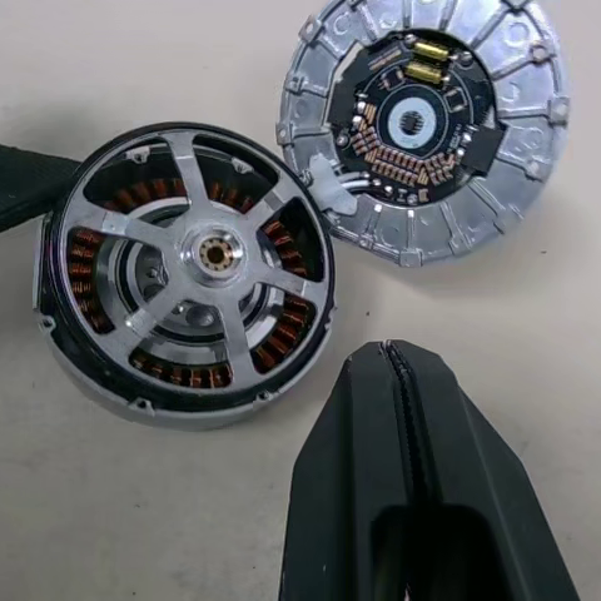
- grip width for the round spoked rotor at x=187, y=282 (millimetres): 80
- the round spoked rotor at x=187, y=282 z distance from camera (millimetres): 139
